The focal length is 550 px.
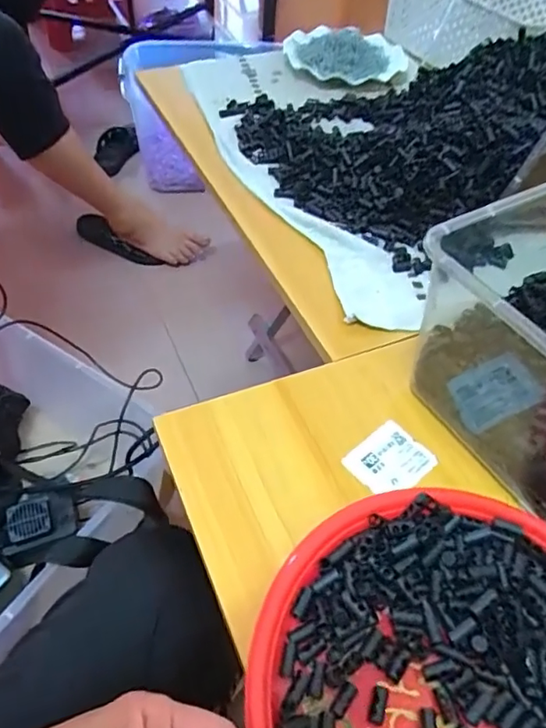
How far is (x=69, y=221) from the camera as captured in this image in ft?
4.12

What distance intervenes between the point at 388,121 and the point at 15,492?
641 millimetres

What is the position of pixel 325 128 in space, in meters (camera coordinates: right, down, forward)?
(0.068, -0.303, 0.712)

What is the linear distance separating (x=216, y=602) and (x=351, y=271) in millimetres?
331

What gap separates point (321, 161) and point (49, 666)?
1.787ft

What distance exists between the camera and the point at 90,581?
0.41 m

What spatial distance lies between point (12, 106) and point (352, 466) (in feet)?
3.55

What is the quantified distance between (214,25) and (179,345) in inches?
45.31

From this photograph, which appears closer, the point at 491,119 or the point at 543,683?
the point at 543,683

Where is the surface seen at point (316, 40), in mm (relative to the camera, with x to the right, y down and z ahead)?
(64, -479, 820)

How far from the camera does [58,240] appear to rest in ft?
4.26

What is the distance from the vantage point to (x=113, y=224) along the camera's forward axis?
1220 millimetres

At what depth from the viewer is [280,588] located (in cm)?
33.2

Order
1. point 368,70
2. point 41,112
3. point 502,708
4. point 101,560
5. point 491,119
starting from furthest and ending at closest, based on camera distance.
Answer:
point 41,112 > point 368,70 > point 491,119 > point 101,560 > point 502,708

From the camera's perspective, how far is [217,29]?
176.7 centimetres

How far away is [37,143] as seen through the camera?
1.17 metres

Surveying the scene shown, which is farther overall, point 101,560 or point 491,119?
point 491,119

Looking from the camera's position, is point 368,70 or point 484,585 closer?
point 484,585

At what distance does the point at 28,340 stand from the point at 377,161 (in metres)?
0.45

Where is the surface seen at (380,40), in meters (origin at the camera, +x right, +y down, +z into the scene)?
(0.164, -0.497, 0.848)

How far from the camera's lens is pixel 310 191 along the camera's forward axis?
60.9 cm

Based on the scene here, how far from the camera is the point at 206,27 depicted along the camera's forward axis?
1.71 meters

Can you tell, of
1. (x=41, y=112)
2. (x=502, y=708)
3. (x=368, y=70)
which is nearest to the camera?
(x=502, y=708)
